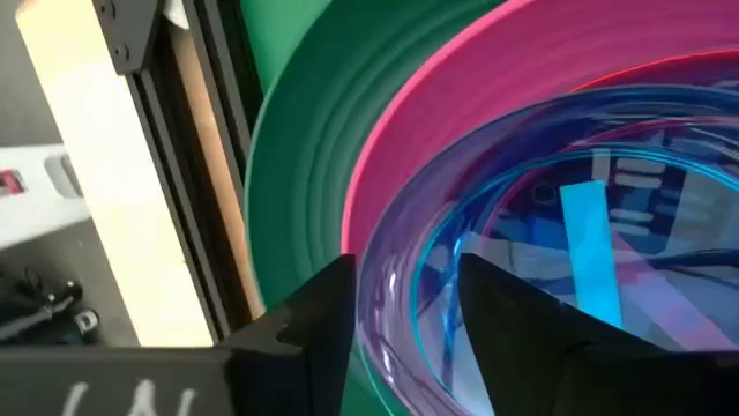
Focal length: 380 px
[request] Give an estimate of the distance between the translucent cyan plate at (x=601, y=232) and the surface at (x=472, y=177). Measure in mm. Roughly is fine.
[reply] I'd say 45 millimetres.
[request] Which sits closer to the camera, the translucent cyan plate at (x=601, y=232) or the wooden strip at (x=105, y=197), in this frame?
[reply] The nearer one is the translucent cyan plate.
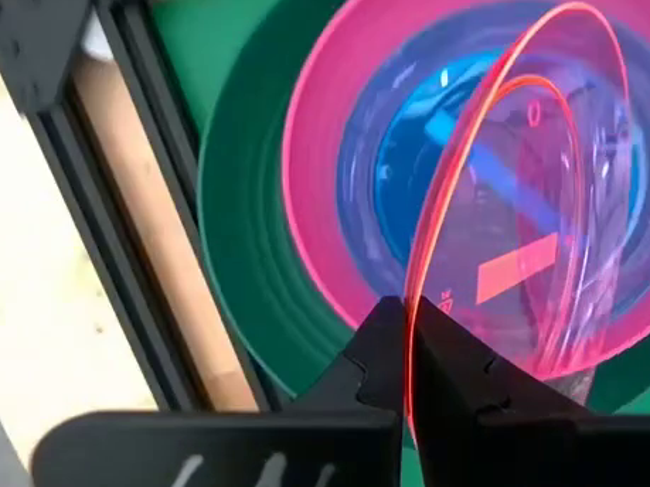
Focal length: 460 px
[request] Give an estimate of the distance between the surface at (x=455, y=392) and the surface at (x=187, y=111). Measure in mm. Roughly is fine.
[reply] I'd say 218 millimetres.
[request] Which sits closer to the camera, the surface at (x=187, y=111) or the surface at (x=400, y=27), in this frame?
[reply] The nearer one is the surface at (x=400, y=27).
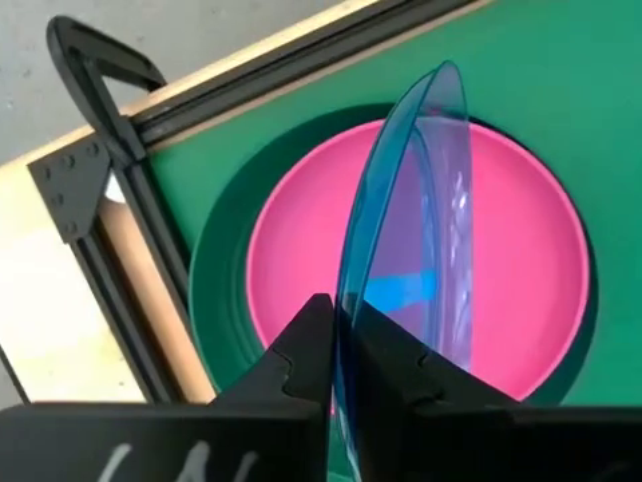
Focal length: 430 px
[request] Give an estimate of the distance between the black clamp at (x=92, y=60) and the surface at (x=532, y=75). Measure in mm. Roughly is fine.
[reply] I'd say 269 millimetres.
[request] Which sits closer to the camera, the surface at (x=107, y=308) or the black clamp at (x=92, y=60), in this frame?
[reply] The nearer one is the black clamp at (x=92, y=60).
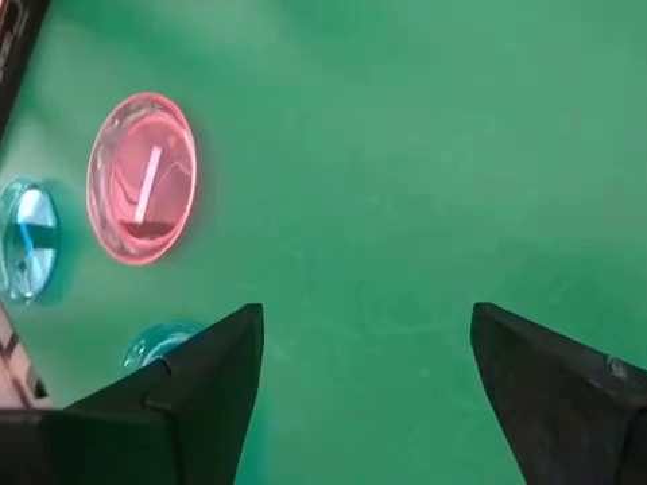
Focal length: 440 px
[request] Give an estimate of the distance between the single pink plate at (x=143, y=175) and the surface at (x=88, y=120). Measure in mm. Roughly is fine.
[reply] I'd say 122 millimetres.
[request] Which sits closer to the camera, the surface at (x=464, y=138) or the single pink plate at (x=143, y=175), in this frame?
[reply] The nearer one is the surface at (x=464, y=138).
